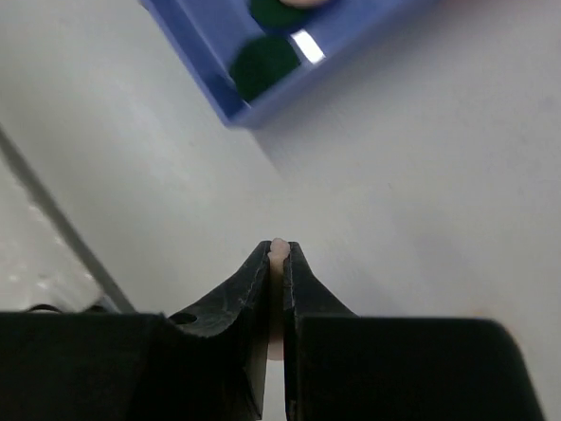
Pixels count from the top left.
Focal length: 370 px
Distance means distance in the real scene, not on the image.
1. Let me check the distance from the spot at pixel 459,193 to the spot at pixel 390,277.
8.3cm
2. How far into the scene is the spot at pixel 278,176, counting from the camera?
29.8cm
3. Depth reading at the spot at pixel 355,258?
29.9cm
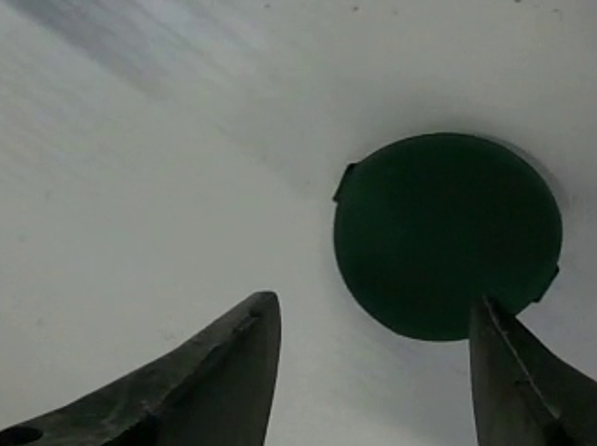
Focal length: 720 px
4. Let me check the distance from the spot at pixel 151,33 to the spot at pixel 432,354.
10.3cm
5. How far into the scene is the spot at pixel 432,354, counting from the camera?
18.3cm
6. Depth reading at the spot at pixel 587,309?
16.4cm
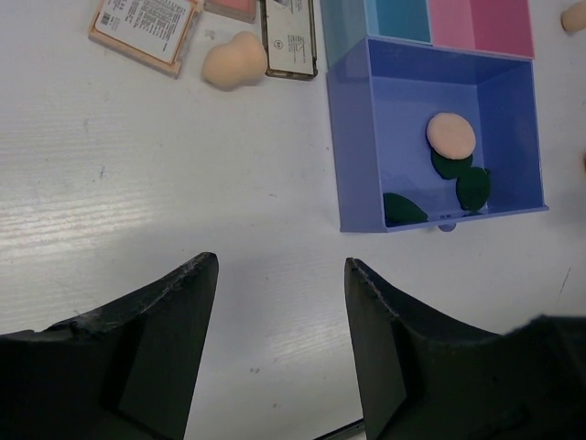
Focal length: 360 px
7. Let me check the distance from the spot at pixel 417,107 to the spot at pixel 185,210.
28.3cm
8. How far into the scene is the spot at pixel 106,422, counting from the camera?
6.9cm
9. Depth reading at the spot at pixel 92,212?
27.6cm
